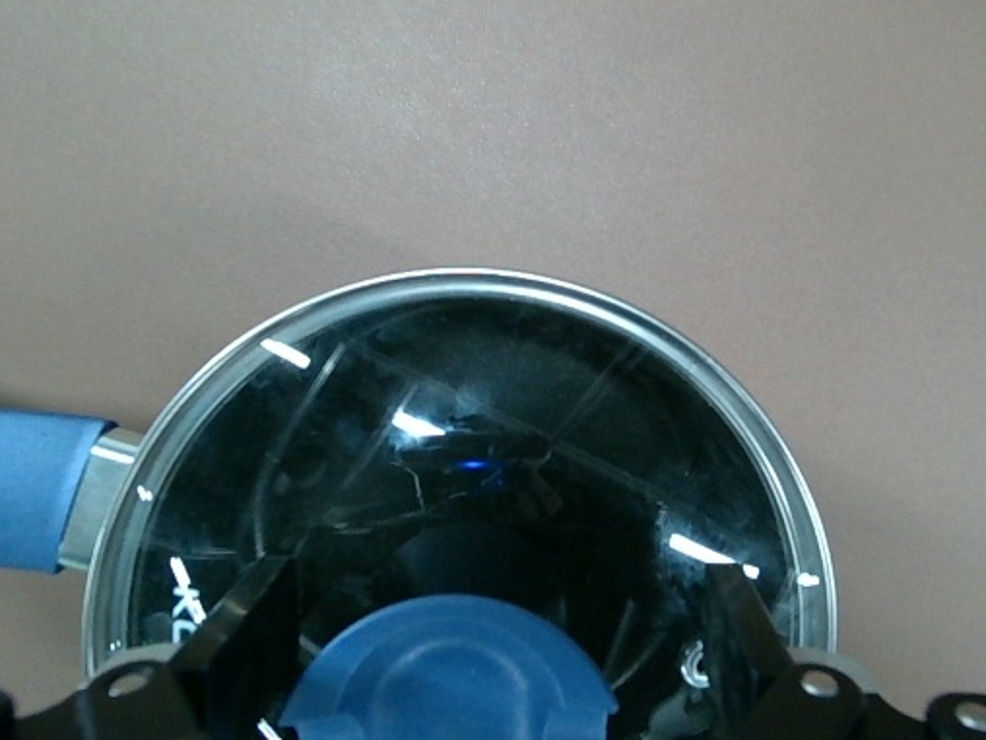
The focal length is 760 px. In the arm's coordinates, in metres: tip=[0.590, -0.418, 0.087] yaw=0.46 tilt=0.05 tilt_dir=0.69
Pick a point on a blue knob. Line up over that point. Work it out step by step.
Blue knob: pixel (453, 674)
Where the gripper would land: (502, 580)
Offset right in the image ≈ -0.008 m
Offset up in the image ≈ -0.001 m
Image right, in the arm's axes = (cos(yaw), sin(yaw)) = (cos(0.46), sin(0.46)) = (0.896, 0.444)
Image up, in the arm's axes = (-sin(yaw), cos(yaw)) = (-0.444, 0.896)
Move = offset right * image right + offset up * image up = -0.008 * (0.896, 0.444) + (-0.001) * (-0.444, 0.896) = (-0.007, -0.004) m
Goal = tip + move = (0.590, -0.418) + (-0.007, -0.004) = (0.583, -0.422) m
Length of the move = sqrt((-0.007)^2 + (-0.004)^2) = 0.008 m
Lined up already (within 0.02 m)? 0.008 < 0.02, so yes
